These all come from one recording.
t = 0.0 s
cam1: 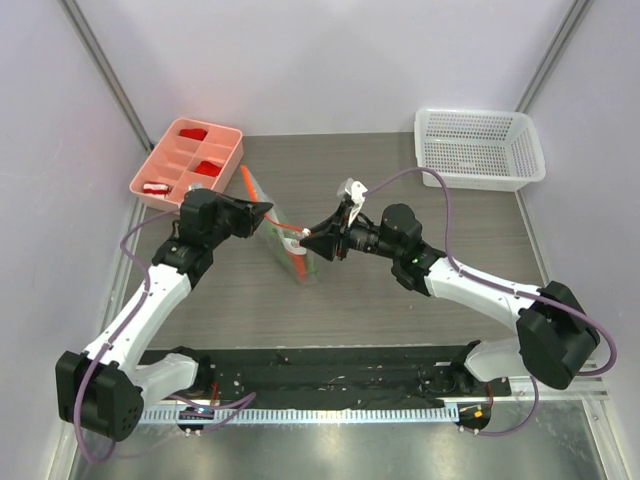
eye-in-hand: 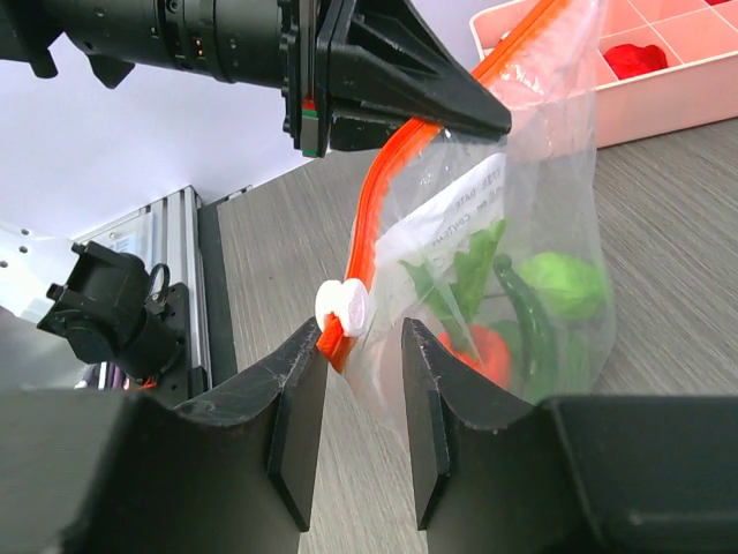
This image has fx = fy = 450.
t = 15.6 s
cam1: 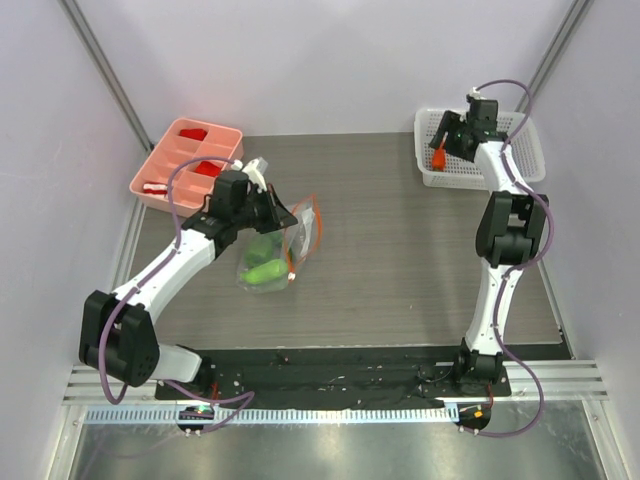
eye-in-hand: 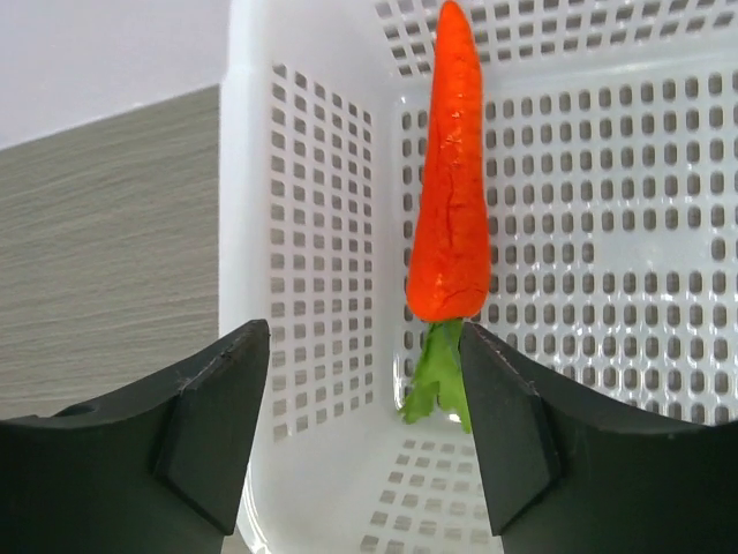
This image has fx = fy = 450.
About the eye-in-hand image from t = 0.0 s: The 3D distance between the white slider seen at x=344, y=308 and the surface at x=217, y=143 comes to 60.2 cm.
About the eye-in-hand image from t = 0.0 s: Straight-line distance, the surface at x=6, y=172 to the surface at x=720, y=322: 83.4 cm.
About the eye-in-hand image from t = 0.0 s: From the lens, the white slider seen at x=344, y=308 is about 15.4 cm away.
